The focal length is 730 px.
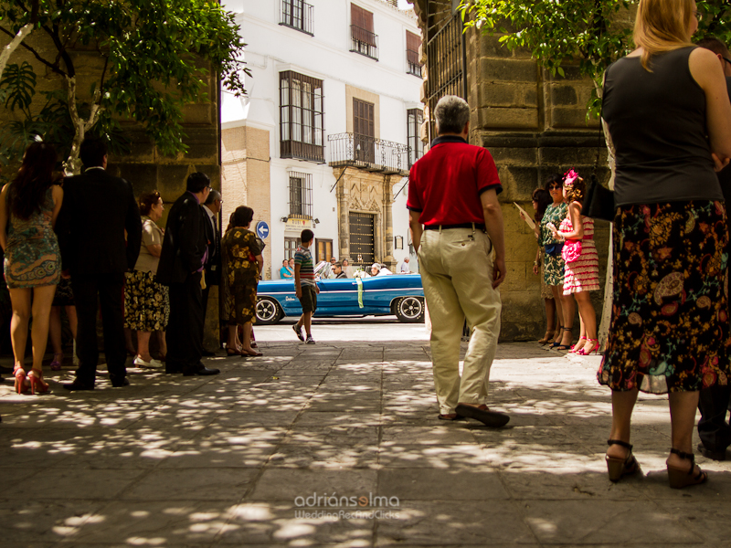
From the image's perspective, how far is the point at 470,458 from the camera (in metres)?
3.54

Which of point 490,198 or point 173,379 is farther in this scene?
point 173,379

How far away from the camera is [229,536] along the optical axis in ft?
8.19

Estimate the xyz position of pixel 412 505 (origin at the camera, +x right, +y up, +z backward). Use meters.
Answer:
(0.18, -0.90, -2.82)

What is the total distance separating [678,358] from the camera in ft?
9.97

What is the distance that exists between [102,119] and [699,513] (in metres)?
6.95

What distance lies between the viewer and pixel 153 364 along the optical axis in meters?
7.30

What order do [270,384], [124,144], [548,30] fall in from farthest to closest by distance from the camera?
[124,144] > [548,30] > [270,384]

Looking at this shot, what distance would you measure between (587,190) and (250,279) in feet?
18.0

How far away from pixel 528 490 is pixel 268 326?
13.4 meters

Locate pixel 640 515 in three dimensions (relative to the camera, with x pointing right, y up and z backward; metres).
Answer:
(1.01, -0.89, -2.69)

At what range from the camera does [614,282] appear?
10.6 ft

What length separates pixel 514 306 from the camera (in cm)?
923

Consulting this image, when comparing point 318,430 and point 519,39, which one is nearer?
point 318,430

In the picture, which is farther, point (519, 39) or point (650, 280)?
point (519, 39)

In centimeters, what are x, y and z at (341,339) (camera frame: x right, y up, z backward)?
(-38, -103, -1139)

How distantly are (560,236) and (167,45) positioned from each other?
4588 millimetres

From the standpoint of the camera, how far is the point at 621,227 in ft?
10.4

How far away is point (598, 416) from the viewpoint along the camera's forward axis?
461cm

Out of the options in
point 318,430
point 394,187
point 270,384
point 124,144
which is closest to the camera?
point 318,430

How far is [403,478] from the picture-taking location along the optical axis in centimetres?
318

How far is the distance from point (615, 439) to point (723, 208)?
42.5 inches

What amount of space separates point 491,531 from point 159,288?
18.1 feet
